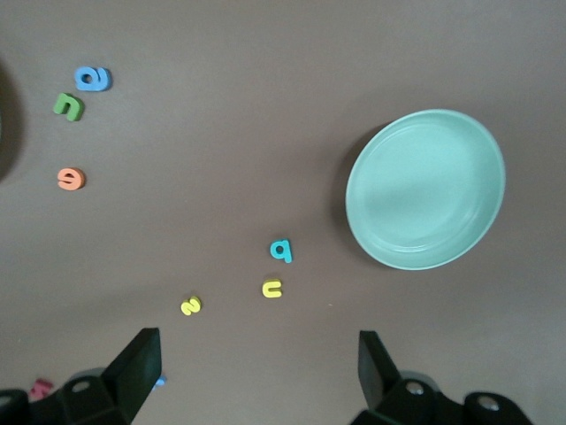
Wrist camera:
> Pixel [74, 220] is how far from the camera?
Close to 41.3 cm.
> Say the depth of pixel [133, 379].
Roughly 12.3 cm.
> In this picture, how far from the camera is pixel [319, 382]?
Close to 51.0 cm.
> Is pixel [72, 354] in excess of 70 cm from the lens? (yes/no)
no
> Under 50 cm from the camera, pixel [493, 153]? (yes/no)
yes
